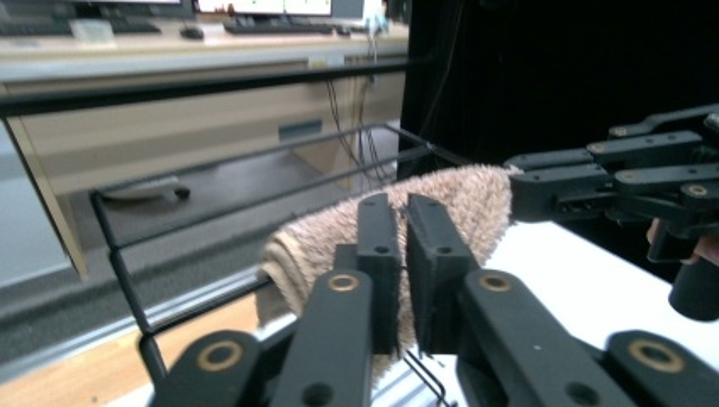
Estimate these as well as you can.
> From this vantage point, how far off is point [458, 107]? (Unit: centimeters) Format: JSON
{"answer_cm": 150.2}
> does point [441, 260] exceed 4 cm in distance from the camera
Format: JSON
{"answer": true}
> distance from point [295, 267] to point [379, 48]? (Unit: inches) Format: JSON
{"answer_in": 63.9}
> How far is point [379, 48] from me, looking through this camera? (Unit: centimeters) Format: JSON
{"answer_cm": 158.8}
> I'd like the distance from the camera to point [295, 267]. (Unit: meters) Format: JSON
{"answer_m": 0.123}
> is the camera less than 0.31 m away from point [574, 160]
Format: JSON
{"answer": true}
